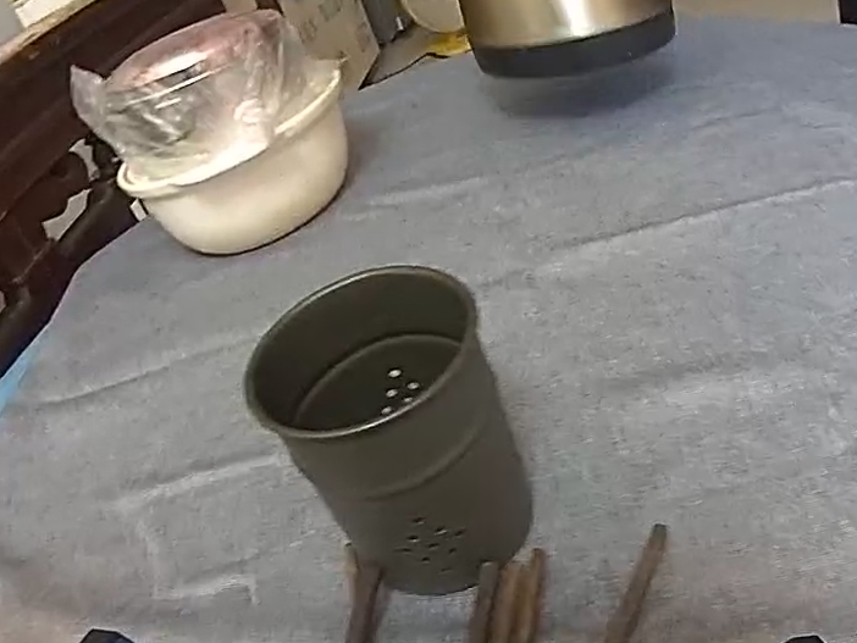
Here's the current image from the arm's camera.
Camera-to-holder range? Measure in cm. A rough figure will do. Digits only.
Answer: 22
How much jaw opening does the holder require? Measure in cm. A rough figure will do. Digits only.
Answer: 7
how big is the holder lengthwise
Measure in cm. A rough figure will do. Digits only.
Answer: 12
